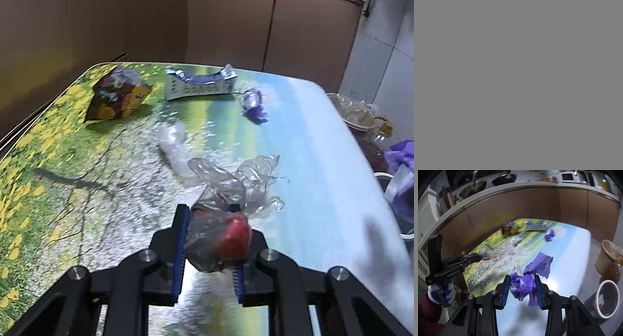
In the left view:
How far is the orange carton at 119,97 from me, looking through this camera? 319 millimetres
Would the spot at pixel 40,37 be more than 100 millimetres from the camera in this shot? yes
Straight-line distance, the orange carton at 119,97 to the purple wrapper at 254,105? 213 millimetres
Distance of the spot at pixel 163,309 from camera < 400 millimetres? yes
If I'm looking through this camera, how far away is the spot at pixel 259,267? 79 millimetres
